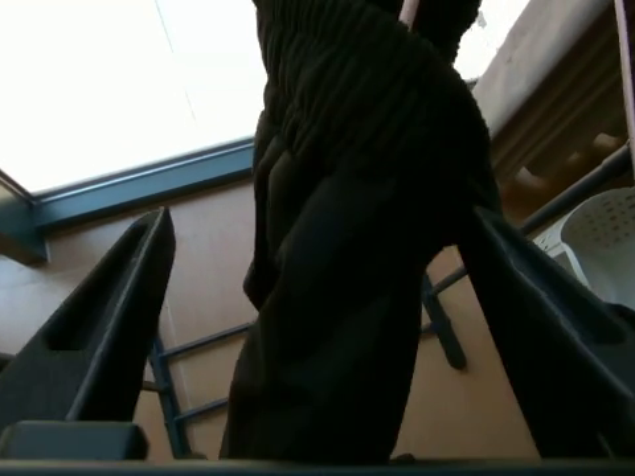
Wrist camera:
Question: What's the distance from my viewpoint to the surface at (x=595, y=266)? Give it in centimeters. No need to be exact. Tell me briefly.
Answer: 126 centimeters.

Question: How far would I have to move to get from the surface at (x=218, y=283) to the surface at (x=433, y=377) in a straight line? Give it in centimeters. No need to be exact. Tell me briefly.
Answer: Just about 62 centimeters.

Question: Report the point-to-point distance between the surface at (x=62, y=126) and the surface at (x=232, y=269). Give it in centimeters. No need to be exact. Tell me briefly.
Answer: approx 57 centimeters

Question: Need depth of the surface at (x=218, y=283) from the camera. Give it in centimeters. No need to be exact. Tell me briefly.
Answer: Looks like 117 centimeters.

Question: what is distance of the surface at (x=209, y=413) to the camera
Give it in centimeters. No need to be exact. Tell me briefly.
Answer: 106 centimeters, roughly.

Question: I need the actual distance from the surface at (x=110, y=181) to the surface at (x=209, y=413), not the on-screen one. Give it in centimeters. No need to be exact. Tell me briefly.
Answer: roughly 70 centimeters

